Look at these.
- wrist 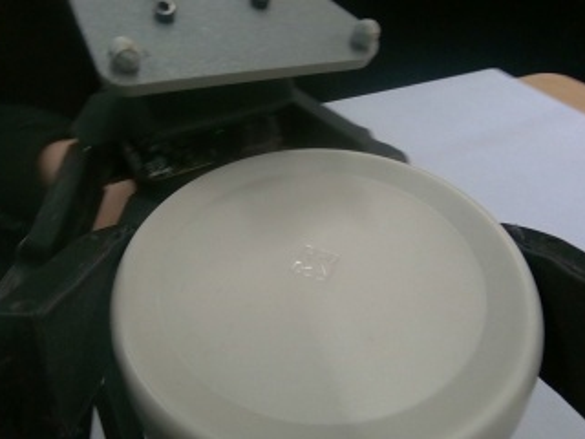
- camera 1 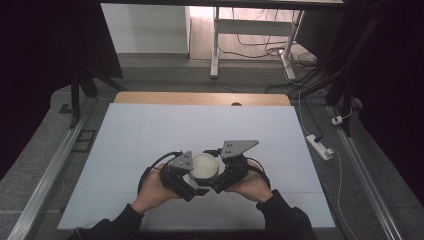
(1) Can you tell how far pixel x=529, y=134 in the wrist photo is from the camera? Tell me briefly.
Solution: Looks like 16.3 inches.
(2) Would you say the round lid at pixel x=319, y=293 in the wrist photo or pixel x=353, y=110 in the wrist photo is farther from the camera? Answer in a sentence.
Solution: Pixel x=353, y=110 in the wrist photo is further away.
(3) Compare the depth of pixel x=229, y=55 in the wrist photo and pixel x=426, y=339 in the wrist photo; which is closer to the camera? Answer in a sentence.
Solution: It's pixel x=426, y=339 in the wrist photo.
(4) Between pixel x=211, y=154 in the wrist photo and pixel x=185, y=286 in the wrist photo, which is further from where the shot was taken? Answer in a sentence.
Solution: Pixel x=211, y=154 in the wrist photo is further away.
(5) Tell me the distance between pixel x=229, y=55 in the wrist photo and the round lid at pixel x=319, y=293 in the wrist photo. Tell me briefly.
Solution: Looks like 2.6 inches.
